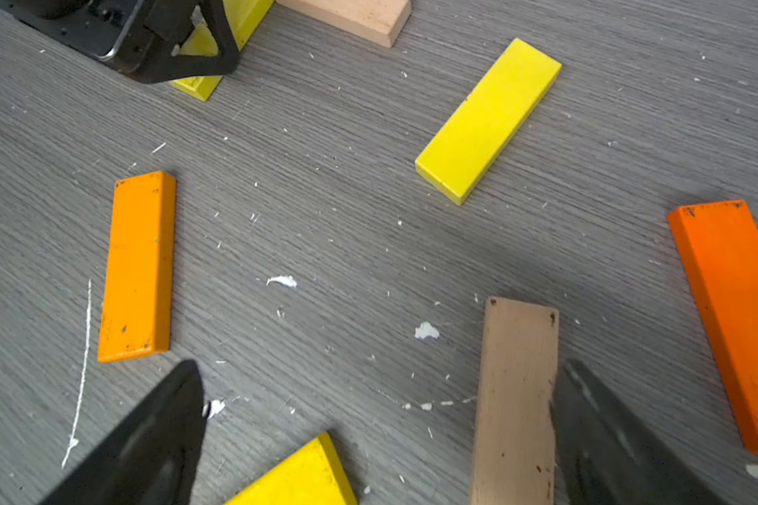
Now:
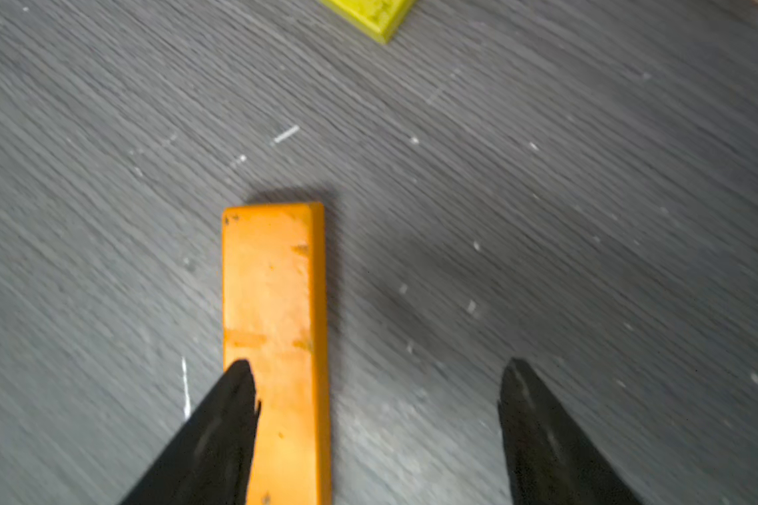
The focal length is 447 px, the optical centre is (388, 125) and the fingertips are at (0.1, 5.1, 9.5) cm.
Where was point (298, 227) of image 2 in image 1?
[154, 180]
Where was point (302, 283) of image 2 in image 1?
[155, 207]
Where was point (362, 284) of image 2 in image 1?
[193, 216]
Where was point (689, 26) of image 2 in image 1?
[358, 63]
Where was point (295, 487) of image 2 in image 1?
[142, 320]
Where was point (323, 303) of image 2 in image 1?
[170, 226]
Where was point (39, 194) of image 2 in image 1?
[17, 205]
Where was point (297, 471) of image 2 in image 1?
[144, 310]
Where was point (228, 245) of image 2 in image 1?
[116, 195]
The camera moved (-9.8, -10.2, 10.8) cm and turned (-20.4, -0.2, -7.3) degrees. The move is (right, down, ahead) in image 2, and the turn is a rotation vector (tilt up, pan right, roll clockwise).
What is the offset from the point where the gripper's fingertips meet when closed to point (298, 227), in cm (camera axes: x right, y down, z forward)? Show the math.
Match in image 1: (154, 180)
Lens distortion: small
Without the rotation = (154, 180) rotated by (20.4, 0.2, 7.3) degrees = (154, -13)
Parallax in y = -13 - 227 = -240 px
Pixels from centre = -13 - 125 = -138 px
Depth = (focal length × move down - pixels from centre × move ahead) / parallax = (447 × (-10.2) - (-138) × 10.8) / (-240) = (-4559.4 - (-1490.4)) / (-240) = -3069 / (-240) = 12.8 cm
Right of the camera ≈ -2.6 cm
Down from the camera ≈ 2.7 cm
From the fingertips = (right, down, depth) - fingertips = (-2.6, 2.7, 12.8) - (0.1, 5.1, 9.5) = (-2.7, -2.4, 3.3) cm
If I closed now, would that point be between the fingertips? no
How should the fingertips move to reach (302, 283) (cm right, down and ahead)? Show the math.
Match in image 1: (155, 207)
Lens distortion: small
Without the rotation = (155, 207) rotated by (20.4, 0.2, 7.3) degrees = (156, 16)
Parallax in y = 16 - 283 = -267 px
Pixels from centre = 16 - 125 = -109 px
Depth = (focal length × move down - pixels from centre × move ahead) / parallax = (447 × (-10.2) - (-109) × 10.8) / (-267) = (-4559.4 - (-1177.2)) / (-267) = -3382.2 / (-267) = 12.7 cm
Right of the camera ≈ -2.4 cm
Down from the camera ≈ 4.2 cm
From the fingertips = (right, down, depth) - fingertips = (-2.4, 4.2, 12.7) - (0.1, 5.1, 9.5) = (-2.5, -0.9, 3.2) cm
If I closed now, would that point be between the fingertips? no
